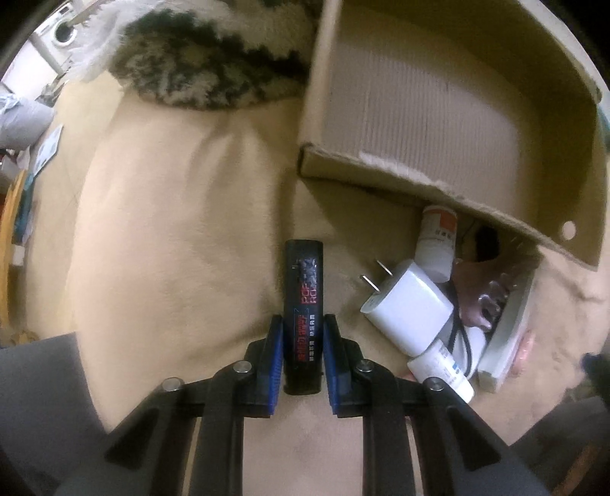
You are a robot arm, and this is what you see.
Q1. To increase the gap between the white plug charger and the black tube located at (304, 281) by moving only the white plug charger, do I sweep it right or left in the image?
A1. right

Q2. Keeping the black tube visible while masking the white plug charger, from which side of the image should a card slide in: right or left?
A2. right

